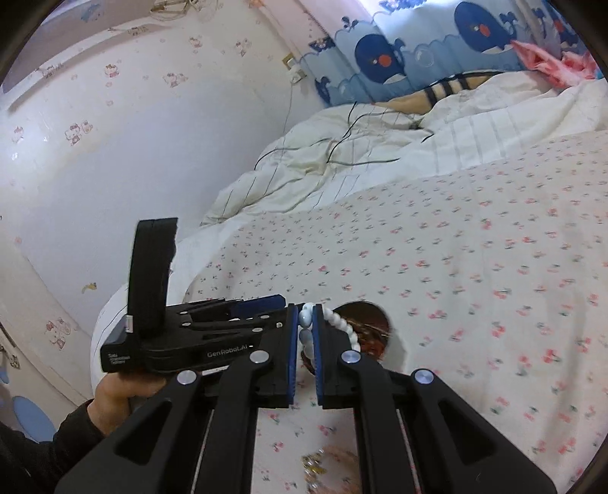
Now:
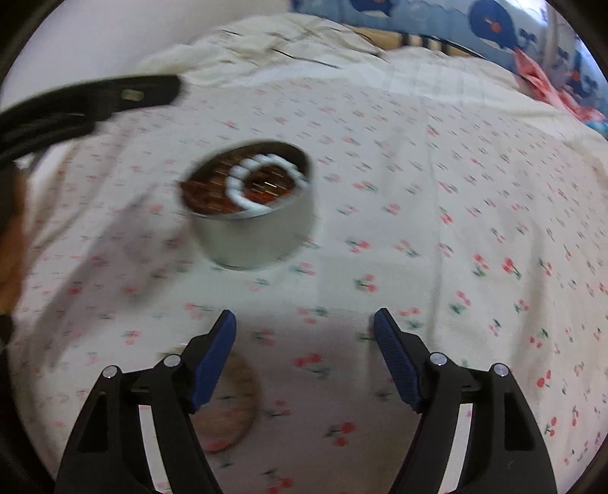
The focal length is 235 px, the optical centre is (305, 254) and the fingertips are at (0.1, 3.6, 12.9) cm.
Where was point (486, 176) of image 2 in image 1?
[537, 255]
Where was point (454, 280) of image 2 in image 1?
[497, 389]
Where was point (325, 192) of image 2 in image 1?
[408, 327]
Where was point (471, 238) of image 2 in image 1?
[518, 342]
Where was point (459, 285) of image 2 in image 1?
[501, 391]
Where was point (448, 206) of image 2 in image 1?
[502, 315]
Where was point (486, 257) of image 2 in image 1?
[530, 355]
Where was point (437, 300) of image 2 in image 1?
[481, 408]
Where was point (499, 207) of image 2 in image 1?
[547, 291]
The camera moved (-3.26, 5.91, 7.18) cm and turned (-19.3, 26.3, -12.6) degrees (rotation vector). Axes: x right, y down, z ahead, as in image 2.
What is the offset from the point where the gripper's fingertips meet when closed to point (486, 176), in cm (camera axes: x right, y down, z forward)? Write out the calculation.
Match in image 1: (537, 255)
Lens distortion: too large to triangulate
Depth ~ 18.5 cm
Right of the camera ~ 19.4 cm
Down from the camera ~ -8.3 cm
Offset = (right, down, depth) - fingertips = (19.4, -8.3, 18.5) - (0.1, 3.6, 12.9) = (19.3, -11.9, 5.6) cm
If I closed now, would that point be between the fingertips? no
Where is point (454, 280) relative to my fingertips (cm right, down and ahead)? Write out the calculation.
Match in image 1: (497, 389)
Lens distortion: too large to triangulate
Depth ~ 12.4 cm
Right of the camera ~ 9.2 cm
Down from the camera ~ 1.6 cm
Offset = (right, down, depth) - fingertips = (9.2, 1.6, 12.4) - (0.1, 3.6, 12.9) = (9.1, -2.0, -0.5) cm
If I closed now, would that point be between the fingertips? no
